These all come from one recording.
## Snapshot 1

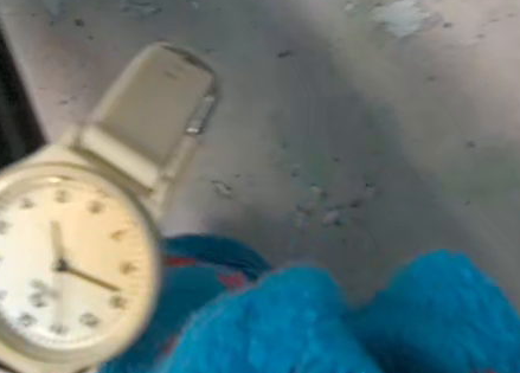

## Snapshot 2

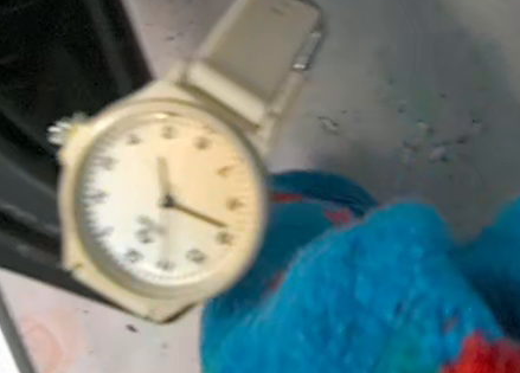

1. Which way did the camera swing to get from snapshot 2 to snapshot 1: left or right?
right
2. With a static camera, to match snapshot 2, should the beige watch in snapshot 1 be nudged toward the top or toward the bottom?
toward the top
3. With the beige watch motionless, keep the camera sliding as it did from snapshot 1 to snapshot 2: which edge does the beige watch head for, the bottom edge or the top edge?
the top edge
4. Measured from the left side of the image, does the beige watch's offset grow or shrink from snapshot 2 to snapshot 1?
shrink
